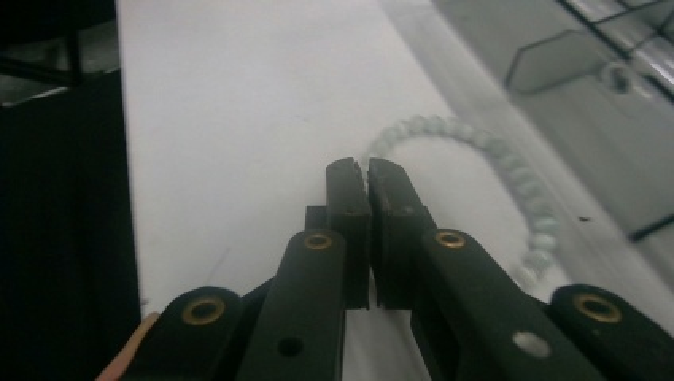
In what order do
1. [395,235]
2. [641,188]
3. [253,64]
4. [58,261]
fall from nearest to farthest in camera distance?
[395,235], [641,188], [253,64], [58,261]

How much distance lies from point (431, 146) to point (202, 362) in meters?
0.095

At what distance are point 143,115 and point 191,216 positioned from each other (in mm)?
55

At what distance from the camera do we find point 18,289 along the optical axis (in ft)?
0.636

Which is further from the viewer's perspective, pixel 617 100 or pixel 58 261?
pixel 58 261

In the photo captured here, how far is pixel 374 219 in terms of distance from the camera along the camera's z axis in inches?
3.33

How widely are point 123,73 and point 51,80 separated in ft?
4.231

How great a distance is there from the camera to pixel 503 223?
0.104m

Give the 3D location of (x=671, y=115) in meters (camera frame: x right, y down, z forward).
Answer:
(0.111, -0.025, 0.114)

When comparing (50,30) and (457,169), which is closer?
(457,169)

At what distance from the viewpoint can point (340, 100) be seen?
132 mm

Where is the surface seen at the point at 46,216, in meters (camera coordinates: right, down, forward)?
(-0.182, 0.017, 0.215)

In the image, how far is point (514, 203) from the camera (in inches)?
4.18

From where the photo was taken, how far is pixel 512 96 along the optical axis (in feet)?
0.409

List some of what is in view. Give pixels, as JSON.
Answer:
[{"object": "pale bead bracelet", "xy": [511, 169]}]

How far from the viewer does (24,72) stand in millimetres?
1065

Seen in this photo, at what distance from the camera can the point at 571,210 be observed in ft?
0.339

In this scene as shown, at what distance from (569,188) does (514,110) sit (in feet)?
0.108
